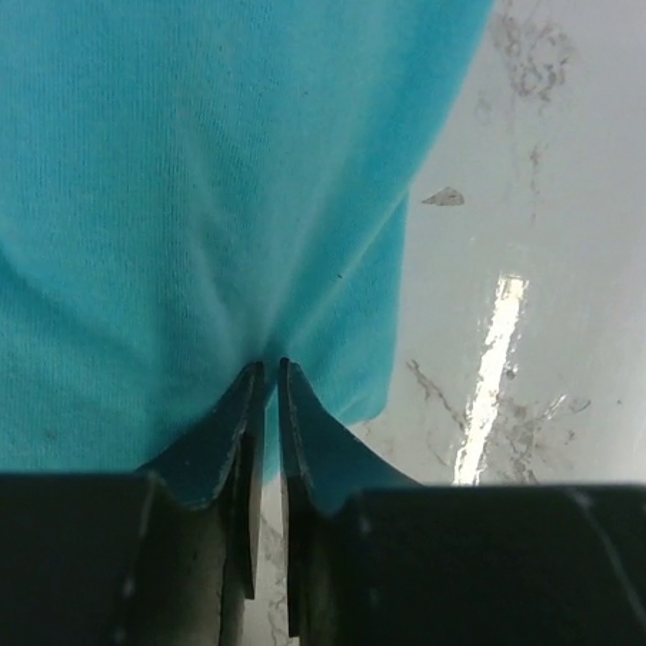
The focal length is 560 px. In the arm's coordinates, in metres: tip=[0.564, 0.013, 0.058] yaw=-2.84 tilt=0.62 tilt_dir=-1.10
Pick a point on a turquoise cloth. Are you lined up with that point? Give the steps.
Turquoise cloth: at (106, 182)
Going straight down, the gripper lands at: (280, 343)
Error right in the picture ≈ -0.048 m
Error up in the picture ≈ 0.050 m
Picture right, in the arm's axes = (cos(yaw), sin(yaw)) = (cos(-2.84), sin(-2.84)) = (-0.955, -0.297)
Picture up, in the arm's axes = (-sin(yaw), cos(yaw)) = (0.297, -0.955)
Move = error right × picture right + error up × picture up = -0.048 × (-0.955, -0.297) + 0.050 × (0.297, -0.955) = (0.061, -0.033) m
New position = tip + move = (0.564, 0.013) + (0.061, -0.033) = (0.625, -0.020) m
Distance to move = √(0.061² + (-0.033)²) = 0.069 m
Lined up (within 0.02 m)? 0.069 ≥ 0.02, so no
